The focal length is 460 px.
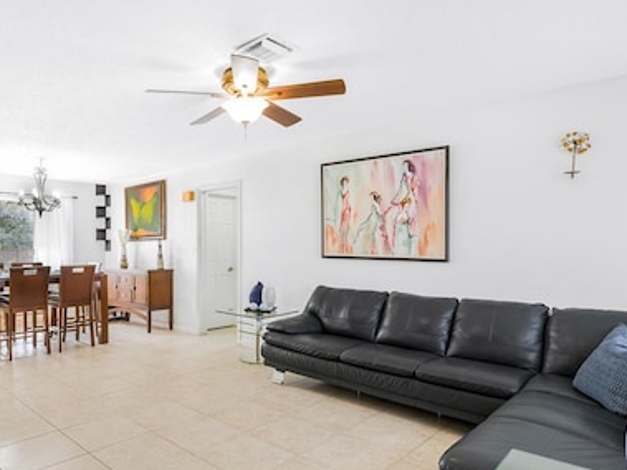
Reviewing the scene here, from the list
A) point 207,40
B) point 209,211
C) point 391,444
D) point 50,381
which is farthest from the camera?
point 209,211

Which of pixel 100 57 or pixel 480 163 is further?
pixel 480 163

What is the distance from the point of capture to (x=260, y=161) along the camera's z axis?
5272mm

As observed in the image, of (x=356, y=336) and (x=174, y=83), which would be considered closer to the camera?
(x=174, y=83)

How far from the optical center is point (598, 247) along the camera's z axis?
11.3ft

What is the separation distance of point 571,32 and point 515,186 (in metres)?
1.27

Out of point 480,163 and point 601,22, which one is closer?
point 601,22

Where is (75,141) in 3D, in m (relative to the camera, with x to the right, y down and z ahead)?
(-2.50, -0.98, 4.44)

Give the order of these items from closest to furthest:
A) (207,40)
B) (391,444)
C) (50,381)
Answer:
(207,40), (391,444), (50,381)

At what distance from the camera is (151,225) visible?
665 centimetres

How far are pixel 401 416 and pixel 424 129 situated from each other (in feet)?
7.69

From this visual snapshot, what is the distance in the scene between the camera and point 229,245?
6522mm

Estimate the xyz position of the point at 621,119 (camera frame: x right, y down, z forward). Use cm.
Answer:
(195, -74, 339)

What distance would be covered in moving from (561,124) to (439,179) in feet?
2.90

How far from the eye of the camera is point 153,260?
6.76m

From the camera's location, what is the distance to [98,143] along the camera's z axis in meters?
4.54

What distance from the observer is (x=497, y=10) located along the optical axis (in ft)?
7.81

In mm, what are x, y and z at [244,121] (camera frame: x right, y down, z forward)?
(-425, -666, 2665)

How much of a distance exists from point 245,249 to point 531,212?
297 centimetres

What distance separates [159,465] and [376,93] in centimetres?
286

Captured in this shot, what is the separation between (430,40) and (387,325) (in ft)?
7.05

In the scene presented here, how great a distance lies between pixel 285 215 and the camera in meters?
5.04

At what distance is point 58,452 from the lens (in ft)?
7.85
